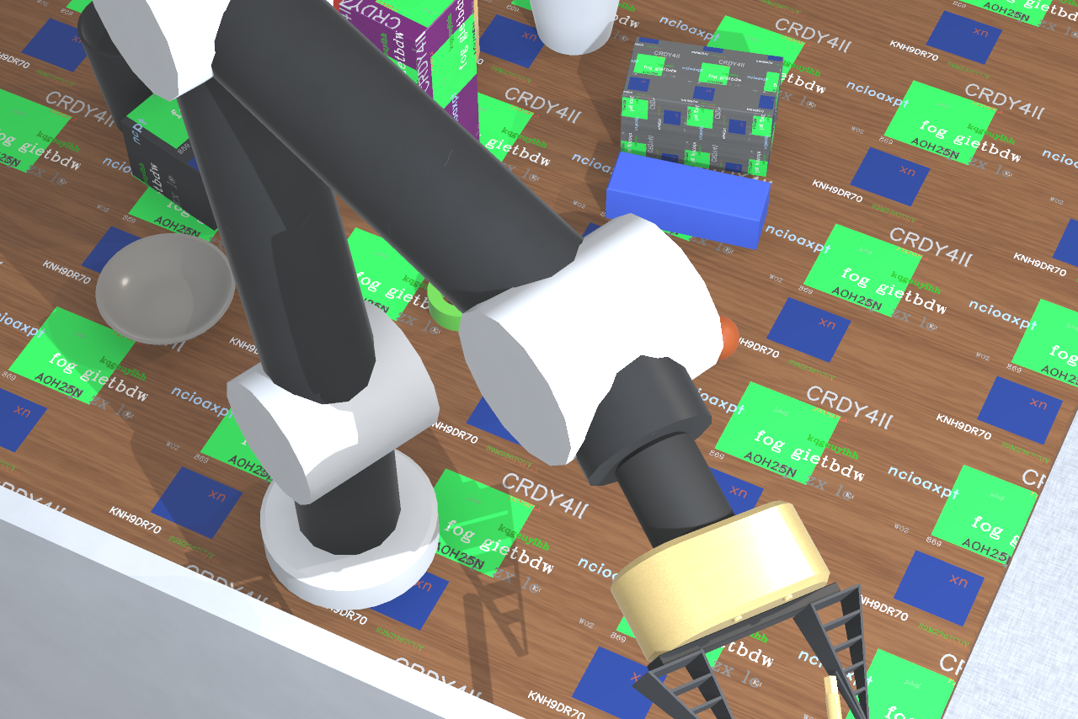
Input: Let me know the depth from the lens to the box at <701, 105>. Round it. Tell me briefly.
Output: Roughly 1.8 m from the viewpoint.
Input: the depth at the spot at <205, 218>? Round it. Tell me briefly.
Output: Maybe 1.9 m.
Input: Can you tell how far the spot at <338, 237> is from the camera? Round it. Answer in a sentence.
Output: I'd say 1.4 m.
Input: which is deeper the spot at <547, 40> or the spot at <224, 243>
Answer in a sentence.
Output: It would be the spot at <547, 40>.
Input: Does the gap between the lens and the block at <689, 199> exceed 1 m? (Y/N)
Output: Y
